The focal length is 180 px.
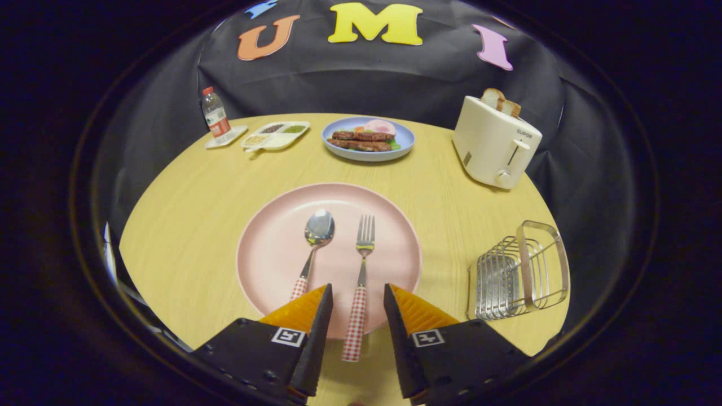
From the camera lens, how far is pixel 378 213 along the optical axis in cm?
22.7

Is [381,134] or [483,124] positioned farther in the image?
[381,134]

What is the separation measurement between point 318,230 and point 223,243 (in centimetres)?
14.8

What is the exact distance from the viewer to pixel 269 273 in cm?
16.4

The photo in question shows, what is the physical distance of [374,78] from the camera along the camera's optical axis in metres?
0.49

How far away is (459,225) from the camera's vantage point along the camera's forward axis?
0.775 ft

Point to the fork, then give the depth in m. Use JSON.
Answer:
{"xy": [361, 281], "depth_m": 0.165}

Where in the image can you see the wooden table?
(197, 186)

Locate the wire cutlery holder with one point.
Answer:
(519, 271)

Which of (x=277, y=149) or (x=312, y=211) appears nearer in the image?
(x=312, y=211)

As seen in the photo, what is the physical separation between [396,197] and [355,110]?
535mm

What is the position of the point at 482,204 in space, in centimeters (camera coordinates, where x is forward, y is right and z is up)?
(26.7, 20.0, 0.4)

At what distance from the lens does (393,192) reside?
0.28 metres

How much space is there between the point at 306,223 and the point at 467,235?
0.22 metres

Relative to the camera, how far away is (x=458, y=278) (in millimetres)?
179

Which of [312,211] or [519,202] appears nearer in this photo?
[312,211]

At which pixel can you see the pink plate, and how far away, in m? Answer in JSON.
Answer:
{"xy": [271, 247], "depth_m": 0.186}

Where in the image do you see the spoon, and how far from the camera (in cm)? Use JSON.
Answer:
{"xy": [316, 243], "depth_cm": 19.4}

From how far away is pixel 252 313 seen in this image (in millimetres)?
134

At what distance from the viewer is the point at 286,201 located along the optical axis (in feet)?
0.72

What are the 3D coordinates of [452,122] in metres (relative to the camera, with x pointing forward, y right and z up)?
(0.589, 0.342, 0.387)

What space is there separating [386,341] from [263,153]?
435 millimetres
